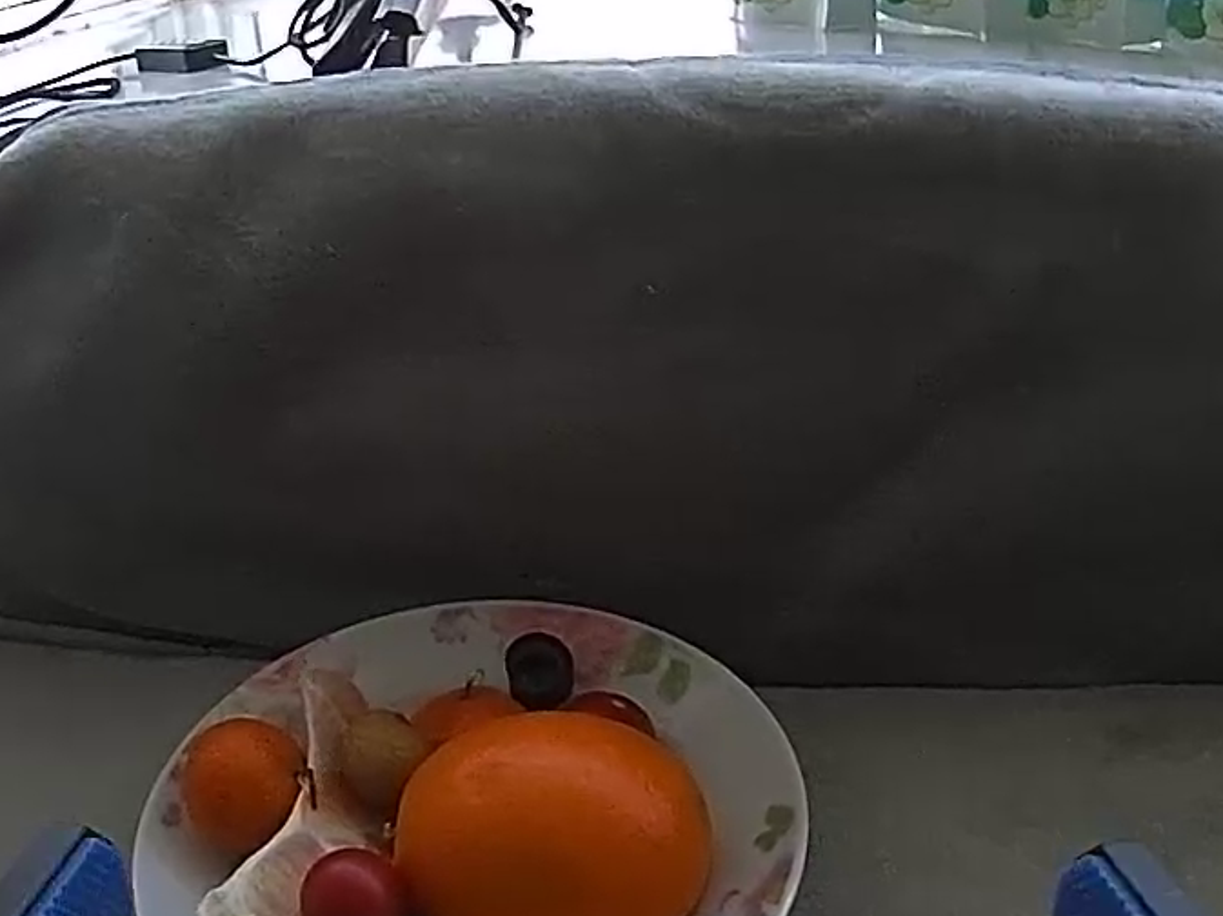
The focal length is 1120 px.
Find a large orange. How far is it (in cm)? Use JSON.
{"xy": [551, 840], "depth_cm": 24.2}
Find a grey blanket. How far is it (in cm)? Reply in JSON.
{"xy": [853, 373], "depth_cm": 30.0}
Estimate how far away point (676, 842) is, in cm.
25.2
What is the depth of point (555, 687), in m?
0.33
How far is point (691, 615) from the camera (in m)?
0.36
